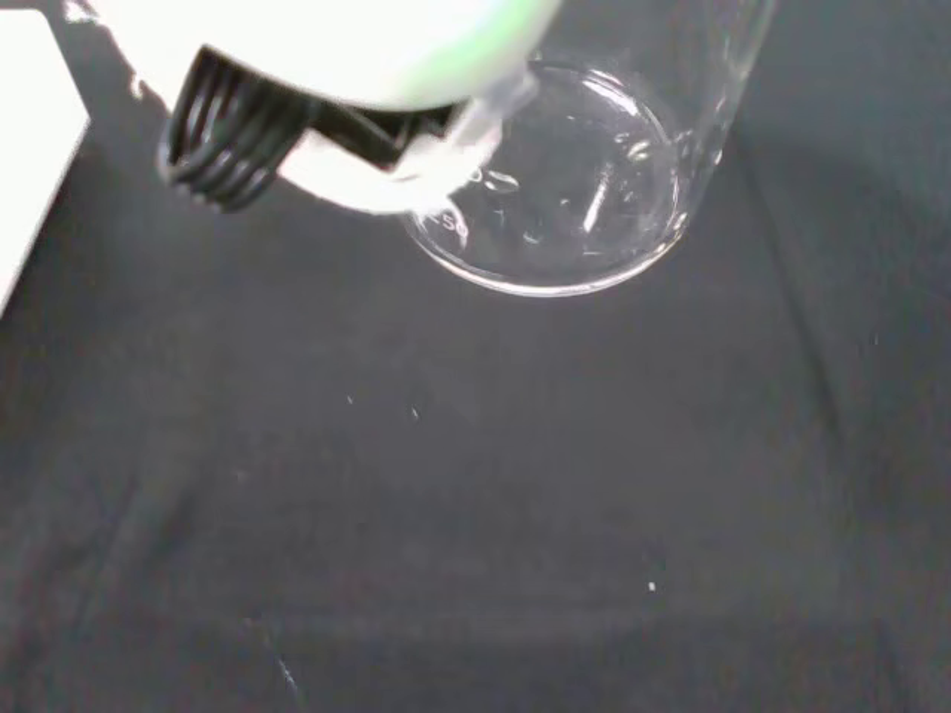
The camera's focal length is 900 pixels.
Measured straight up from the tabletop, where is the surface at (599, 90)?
around 0.0 inches
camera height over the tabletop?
around 9.3 inches
